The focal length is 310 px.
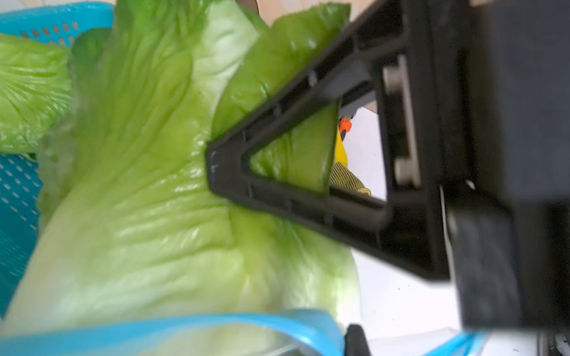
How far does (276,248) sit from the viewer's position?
10.5 cm

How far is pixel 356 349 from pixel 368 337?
273 mm

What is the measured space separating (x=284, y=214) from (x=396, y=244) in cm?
3.5

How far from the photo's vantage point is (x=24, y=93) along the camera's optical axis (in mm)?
382

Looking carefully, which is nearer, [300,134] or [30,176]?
[300,134]

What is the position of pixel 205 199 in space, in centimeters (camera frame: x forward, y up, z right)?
(10.6, -0.6, -2.4)

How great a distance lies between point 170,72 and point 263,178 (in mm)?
45

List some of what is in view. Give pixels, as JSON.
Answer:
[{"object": "zipper bag", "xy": [89, 345]}]

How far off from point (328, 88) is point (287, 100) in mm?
13

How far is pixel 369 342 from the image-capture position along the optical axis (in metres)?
0.313

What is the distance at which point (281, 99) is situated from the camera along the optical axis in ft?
0.298

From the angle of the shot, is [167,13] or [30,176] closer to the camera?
[167,13]

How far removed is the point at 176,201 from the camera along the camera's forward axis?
0.340 feet

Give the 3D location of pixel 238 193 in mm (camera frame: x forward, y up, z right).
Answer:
(103, -4, -13)

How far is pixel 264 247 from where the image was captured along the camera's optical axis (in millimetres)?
105

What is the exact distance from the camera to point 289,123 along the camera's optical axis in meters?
0.096

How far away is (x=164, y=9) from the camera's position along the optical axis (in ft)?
0.373
